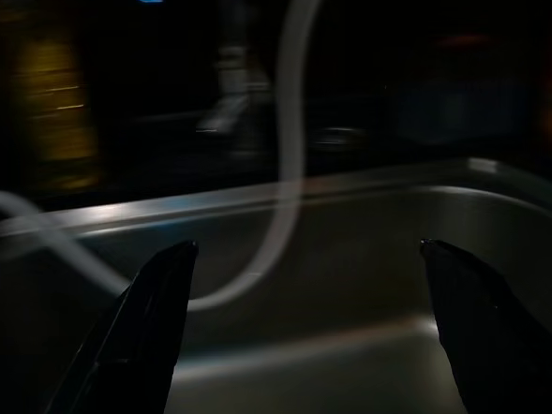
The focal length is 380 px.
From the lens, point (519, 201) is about 14.5 in away.
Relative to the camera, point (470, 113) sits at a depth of 16.8 in.
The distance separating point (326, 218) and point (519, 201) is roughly 7.5 in.
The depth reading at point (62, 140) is 15.9 in.
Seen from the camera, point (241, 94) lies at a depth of 14.8 in.
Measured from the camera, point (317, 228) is 16.1 in away.
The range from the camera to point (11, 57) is 14.6 in.
